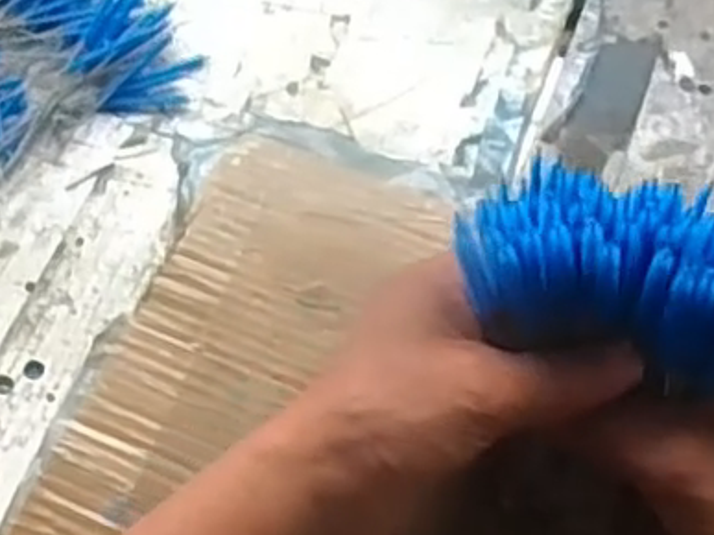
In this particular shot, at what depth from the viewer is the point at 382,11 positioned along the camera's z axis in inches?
23.80

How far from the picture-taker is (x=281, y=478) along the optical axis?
0.368m

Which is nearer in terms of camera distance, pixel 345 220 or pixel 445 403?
pixel 445 403

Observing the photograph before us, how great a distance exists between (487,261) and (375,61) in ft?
0.746

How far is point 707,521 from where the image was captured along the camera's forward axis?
1.278 feet

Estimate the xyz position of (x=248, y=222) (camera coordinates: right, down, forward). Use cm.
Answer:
(-5.1, -2.1, 52.5)

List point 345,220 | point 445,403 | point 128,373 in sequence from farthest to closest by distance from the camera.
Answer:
point 345,220 → point 128,373 → point 445,403

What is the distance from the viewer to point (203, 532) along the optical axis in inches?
14.10

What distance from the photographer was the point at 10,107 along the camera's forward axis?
54.4 cm

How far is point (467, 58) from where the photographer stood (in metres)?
0.589

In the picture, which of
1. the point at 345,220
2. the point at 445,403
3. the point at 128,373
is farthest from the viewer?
the point at 345,220

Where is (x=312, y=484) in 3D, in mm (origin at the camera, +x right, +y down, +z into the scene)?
(-15, 70, 371)

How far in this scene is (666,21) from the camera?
59.1cm

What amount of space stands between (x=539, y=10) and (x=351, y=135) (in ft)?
0.432

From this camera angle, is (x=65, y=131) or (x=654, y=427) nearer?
(x=654, y=427)

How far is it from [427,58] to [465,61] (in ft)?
0.065

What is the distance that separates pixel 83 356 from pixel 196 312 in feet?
0.174

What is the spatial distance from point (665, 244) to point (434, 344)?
8.0 cm

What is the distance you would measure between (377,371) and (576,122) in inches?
8.70

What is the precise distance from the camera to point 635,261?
0.378 meters

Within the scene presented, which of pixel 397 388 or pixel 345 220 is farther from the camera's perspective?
pixel 345 220

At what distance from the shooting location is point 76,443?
1.518 ft

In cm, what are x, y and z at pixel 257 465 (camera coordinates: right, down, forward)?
(-3.3, 6.4, 37.1)
